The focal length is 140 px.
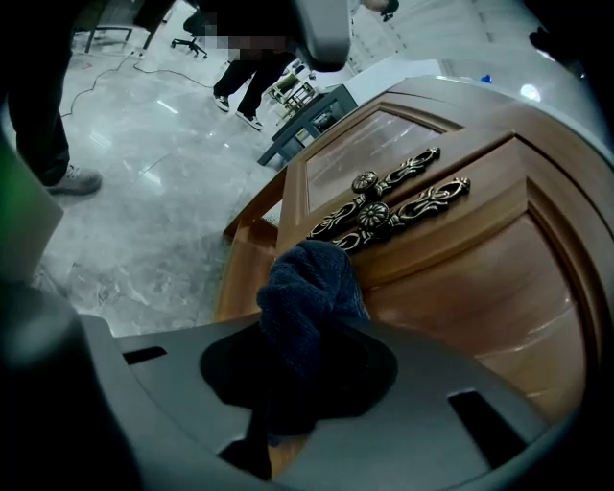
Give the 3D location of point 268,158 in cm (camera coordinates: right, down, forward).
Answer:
(-27.1, -59.9, 96.5)

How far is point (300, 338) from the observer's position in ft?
0.242

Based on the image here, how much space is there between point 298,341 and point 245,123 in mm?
1629

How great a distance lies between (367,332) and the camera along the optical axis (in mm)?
63

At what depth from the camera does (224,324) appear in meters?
0.068

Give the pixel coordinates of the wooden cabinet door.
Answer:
(461, 287)

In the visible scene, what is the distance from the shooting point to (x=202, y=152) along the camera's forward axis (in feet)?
1.988

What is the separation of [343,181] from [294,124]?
0.941m

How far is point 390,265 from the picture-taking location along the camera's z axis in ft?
0.282

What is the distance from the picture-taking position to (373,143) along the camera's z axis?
16.2cm

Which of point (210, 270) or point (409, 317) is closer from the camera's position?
point (409, 317)

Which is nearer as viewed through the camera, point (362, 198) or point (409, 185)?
point (409, 185)

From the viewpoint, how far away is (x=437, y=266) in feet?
0.223

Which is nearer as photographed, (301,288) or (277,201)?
(301,288)

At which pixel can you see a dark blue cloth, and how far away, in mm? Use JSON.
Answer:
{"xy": [310, 283], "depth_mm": 89}

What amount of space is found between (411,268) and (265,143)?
153.2 cm

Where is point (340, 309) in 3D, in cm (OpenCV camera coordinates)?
(2.4, 4.7, 9.1)

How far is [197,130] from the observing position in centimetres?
61.5

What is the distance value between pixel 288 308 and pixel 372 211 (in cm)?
8.0

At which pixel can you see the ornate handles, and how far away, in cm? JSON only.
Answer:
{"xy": [384, 207], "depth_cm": 8.5}
